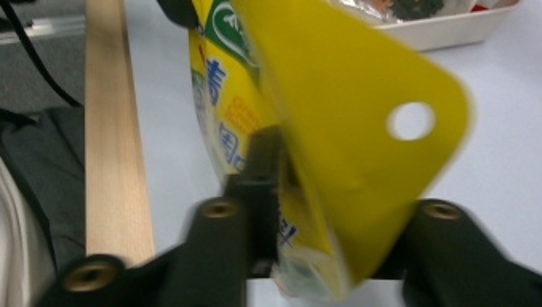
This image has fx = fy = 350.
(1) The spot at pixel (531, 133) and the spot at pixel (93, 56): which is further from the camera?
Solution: the spot at pixel (93, 56)
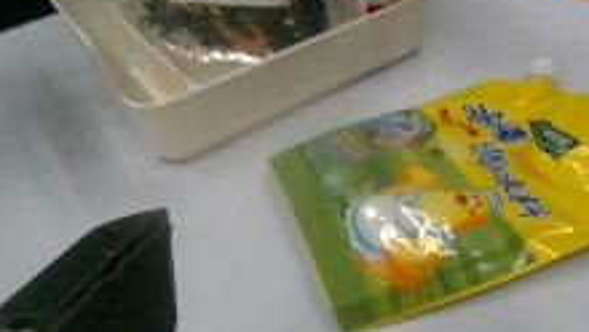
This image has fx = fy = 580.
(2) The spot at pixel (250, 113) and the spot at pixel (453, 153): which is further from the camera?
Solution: the spot at pixel (250, 113)
